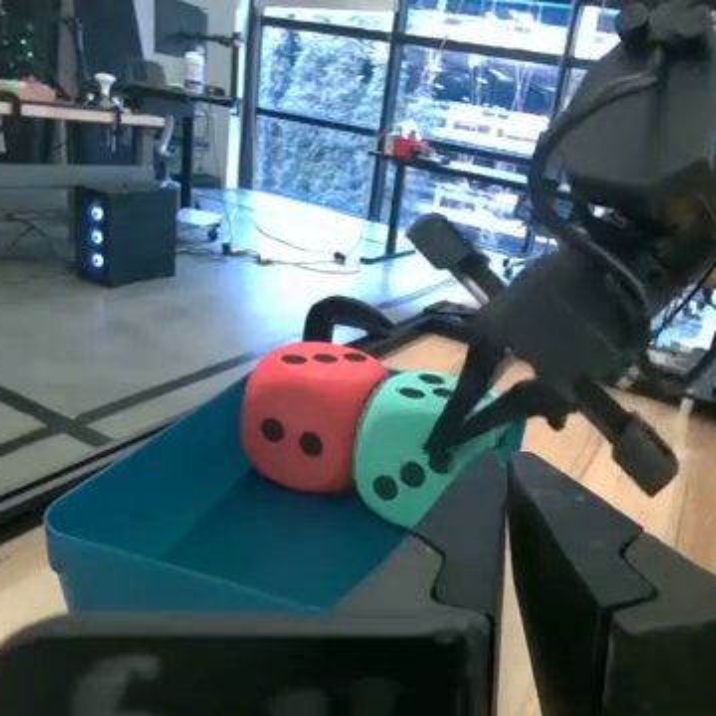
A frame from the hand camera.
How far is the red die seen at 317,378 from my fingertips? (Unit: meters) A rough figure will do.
0.31 m
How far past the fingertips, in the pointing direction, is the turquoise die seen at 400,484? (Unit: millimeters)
253 mm
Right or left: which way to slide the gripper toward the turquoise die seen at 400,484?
Left
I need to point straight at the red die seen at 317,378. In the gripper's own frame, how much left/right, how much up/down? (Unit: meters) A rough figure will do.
Left: 0.09 m / down: 0.09 m
